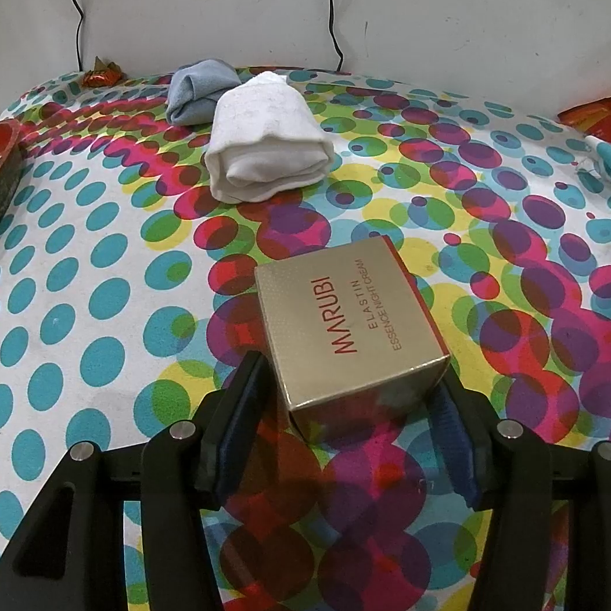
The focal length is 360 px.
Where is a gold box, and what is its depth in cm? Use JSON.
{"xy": [356, 346], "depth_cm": 8.7}
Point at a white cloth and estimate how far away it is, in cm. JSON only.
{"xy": [269, 147], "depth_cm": 15.9}
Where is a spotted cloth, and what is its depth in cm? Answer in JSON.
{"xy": [108, 304], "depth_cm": 14.3}
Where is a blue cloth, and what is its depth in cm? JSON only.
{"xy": [195, 89], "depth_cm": 20.3}
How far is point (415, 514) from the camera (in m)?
0.09
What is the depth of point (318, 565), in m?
0.08
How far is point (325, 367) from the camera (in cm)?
8.3
